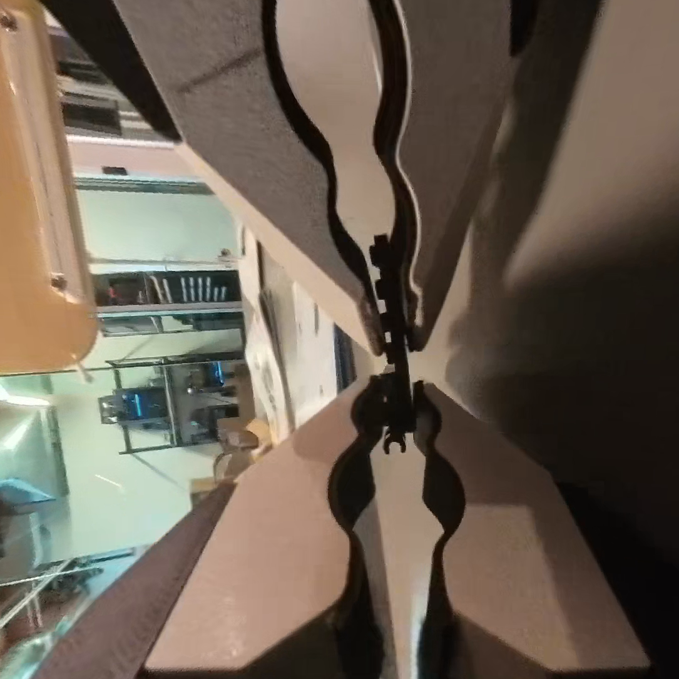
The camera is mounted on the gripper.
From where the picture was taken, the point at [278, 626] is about 0.064 m away.
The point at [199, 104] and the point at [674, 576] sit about 0.107 m from each other.
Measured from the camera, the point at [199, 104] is 0.096 m away.
